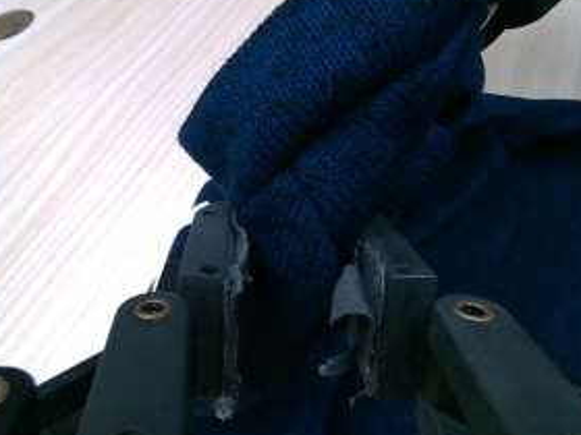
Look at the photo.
Q: What's the distance to pixel 127,164 from the camera position?
1: 384mm
2: 601mm
3: 245mm
A: 3
Q: What's the distance to pixel 73,181 from the camera position?
1: 381mm
2: 152mm
3: 240mm
4: 96mm
A: 3
Q: What's the distance to pixel 503,247 from the camera position?
1: 191mm
2: 95mm
3: 47mm
A: 1
Q: What's the distance to pixel 557,245 from the camera position?
1: 902mm
2: 189mm
3: 536mm
4: 319mm
A: 2
Q: What's the distance to pixel 237,189 from the camera position?
1: 100mm
2: 56mm
A: 1
Q: What's the distance to pixel 436,61 from the camera position?
1: 43mm
2: 21mm
3: 85mm
A: 3
Q: What's the depth to pixel 73,67?
1: 209mm
2: 311mm
3: 141mm
4: 95mm
A: 2
Q: Q: distance between pixel 73,67 and pixel 436,61?
1: 174mm
2: 301mm
A: 2
